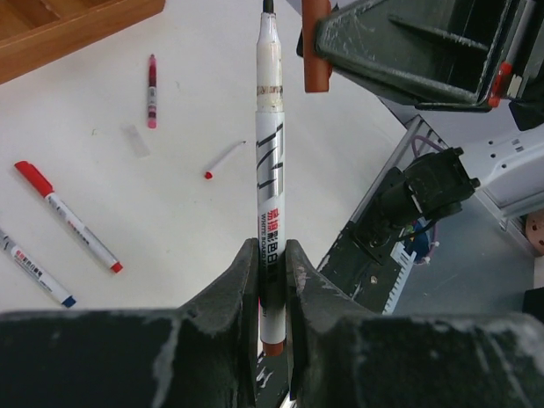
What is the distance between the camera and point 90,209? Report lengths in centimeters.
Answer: 35.0 cm
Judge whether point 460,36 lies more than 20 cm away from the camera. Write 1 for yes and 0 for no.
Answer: 0
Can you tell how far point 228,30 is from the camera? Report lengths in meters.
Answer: 0.562 m
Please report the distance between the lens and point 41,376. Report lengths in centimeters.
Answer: 3.1 cm
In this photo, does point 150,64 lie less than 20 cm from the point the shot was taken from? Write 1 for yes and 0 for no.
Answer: 0
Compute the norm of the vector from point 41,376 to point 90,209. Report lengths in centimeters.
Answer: 35.9 cm
